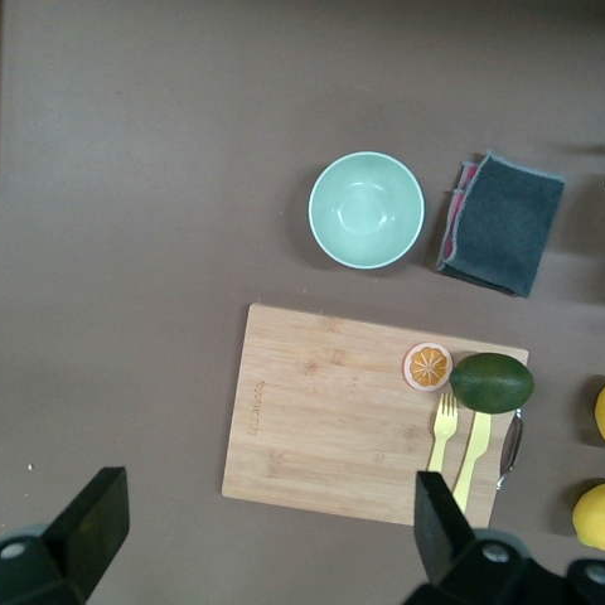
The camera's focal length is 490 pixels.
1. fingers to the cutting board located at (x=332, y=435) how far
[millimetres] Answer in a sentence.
From the end effector fingertips to the cutting board located at (x=332, y=435) it is 428 millimetres.
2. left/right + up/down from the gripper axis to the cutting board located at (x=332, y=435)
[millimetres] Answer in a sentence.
The sideways and vertical offset from the gripper's axis to the cutting board located at (x=332, y=435) is 43 millimetres right and 143 millimetres down.
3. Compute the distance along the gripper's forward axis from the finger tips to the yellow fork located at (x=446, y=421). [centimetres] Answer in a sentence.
The gripper's remaining advance to be level with the yellow fork located at (x=446, y=421) is 39.0 centimetres.
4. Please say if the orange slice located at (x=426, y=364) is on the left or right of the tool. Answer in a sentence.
To line up with the orange slice located at (x=426, y=364), the gripper must shift right.
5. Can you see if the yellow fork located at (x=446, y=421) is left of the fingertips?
no
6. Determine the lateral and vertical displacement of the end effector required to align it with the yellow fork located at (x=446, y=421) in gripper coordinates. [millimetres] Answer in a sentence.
The alignment correction needed for the yellow fork located at (x=446, y=421) in the gripper's frame is 176 millimetres right and 123 millimetres down.
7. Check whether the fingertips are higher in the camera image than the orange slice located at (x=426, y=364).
No.
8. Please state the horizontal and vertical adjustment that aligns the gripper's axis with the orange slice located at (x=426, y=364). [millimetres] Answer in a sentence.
To center the orange slice located at (x=426, y=364) on the tool axis, the gripper moves 151 millimetres right and 56 millimetres down.
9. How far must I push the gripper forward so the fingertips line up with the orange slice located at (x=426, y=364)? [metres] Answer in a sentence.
Counting only the direction the gripper points, the orange slice located at (x=426, y=364) is ahead of the jaw tips by 0.394 metres.
